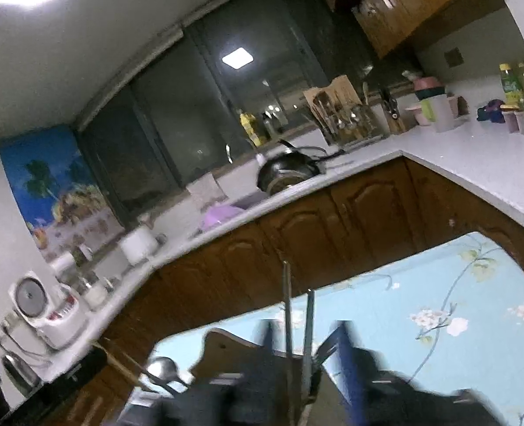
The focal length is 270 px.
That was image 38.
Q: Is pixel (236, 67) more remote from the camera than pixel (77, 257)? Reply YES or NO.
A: YES
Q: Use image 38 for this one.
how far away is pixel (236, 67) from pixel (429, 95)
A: 132.1 centimetres
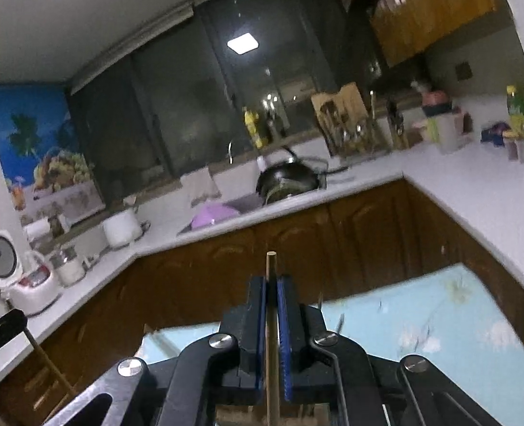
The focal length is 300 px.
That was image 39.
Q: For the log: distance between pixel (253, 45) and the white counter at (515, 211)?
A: 189.3 centimetres
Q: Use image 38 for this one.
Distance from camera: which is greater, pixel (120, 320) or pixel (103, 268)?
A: Pixel (103, 268)
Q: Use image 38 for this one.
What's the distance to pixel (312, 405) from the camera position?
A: 12.9 centimetres
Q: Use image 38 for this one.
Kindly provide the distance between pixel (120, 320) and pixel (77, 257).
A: 68.4 centimetres
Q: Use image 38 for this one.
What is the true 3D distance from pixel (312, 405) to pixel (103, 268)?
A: 174.7 centimetres
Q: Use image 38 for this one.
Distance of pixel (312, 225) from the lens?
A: 111.9 centimetres
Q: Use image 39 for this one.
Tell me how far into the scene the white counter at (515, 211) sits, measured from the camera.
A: 46.1 centimetres
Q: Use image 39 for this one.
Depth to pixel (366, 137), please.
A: 143.9 centimetres
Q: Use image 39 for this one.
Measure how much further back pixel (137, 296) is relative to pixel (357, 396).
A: 135.9 centimetres
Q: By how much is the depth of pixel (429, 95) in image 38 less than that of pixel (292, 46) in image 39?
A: 71.6 centimetres
